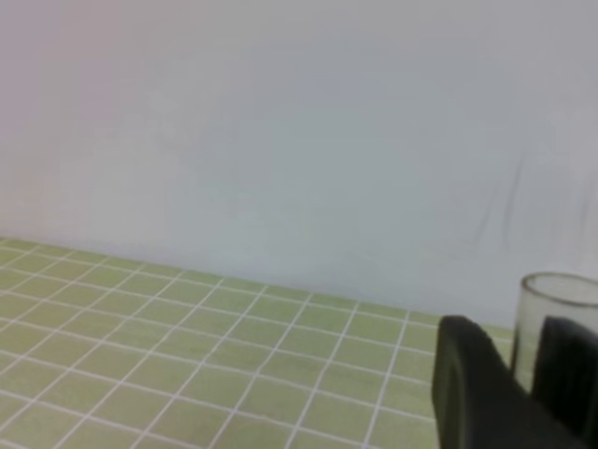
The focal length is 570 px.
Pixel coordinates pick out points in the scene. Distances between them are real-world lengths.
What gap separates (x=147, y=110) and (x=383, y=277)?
0.929 ft

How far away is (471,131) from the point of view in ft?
1.53

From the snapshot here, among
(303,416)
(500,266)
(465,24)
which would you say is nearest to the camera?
(303,416)

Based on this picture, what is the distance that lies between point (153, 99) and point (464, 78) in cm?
28.9

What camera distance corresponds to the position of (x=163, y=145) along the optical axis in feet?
1.88

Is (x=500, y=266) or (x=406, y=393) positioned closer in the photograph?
(x=406, y=393)

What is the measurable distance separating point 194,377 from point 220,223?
18.7cm

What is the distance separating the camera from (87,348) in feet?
1.58

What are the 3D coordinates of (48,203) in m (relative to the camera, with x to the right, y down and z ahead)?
(-0.276, -0.042, 0.655)

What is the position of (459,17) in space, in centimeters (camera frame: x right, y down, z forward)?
(12.9, -17.0, 43.6)

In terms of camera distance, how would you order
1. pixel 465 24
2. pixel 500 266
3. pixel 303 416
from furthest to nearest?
pixel 500 266 → pixel 465 24 → pixel 303 416

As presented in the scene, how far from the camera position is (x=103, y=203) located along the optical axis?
24.74 inches

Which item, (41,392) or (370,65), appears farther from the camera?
(370,65)

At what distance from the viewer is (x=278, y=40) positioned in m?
0.49

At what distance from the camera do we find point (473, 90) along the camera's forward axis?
45.4 centimetres

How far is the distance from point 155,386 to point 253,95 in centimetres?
26.6

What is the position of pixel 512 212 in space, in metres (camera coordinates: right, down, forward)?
(0.188, -0.023, 0.482)

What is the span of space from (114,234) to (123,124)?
130 mm

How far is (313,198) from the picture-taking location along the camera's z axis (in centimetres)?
53.9

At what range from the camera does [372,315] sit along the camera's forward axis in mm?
536

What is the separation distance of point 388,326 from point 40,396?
11.47 inches

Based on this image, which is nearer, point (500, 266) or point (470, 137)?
point (470, 137)

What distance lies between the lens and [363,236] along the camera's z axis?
53.8 cm
